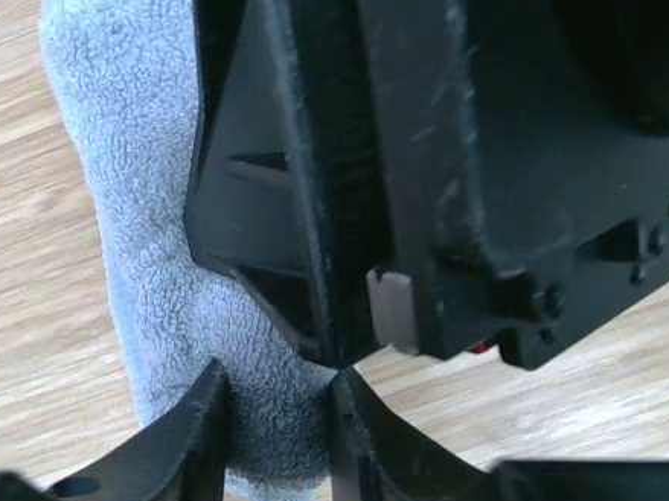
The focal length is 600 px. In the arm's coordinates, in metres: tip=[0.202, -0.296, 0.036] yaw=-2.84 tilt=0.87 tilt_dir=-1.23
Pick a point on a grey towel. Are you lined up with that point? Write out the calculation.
Grey towel: at (116, 23)
Going straight down, the gripper lands at: (285, 381)
Gap right in the picture ≈ -0.034 m
Gap up in the picture ≈ 0.079 m
Picture right, in the arm's axes = (cos(yaw), sin(yaw)) = (cos(-2.84), sin(-2.84)) = (-0.955, -0.297)
Picture up, in the arm's axes = (-sin(yaw), cos(yaw)) = (0.297, -0.955)
Move = gap right × picture right + gap up × picture up = -0.034 × (-0.955, -0.297) + 0.079 × (0.297, -0.955) = (0.056, -0.065) m
New position = tip + move = (0.202, -0.296) + (0.056, -0.065) = (0.258, -0.361) m
Length of the move = √(0.056² + (-0.065)²) = 0.086 m
Lined up (within 0.02 m)? 0.086 ≥ 0.02, so no
